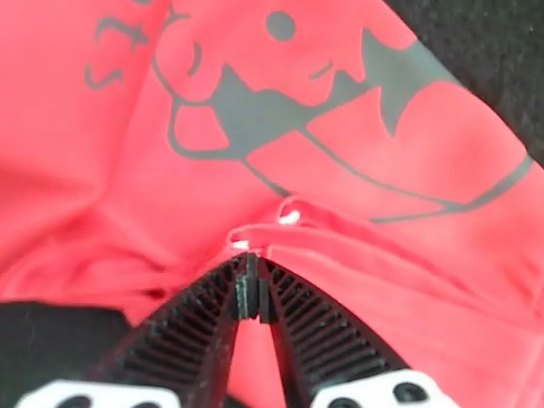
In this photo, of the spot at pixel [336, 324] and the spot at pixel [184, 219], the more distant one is the spot at pixel [184, 219].
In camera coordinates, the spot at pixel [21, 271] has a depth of 0.16 m.
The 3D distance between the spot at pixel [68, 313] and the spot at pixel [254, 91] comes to 0.11 m.
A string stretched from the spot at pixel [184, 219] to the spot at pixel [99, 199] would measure 0.03 m.
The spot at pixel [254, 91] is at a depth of 0.16 m.
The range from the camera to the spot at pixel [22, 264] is 0.16 m.
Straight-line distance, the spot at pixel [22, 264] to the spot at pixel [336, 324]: 0.12 m.
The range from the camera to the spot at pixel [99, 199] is 0.16 m.
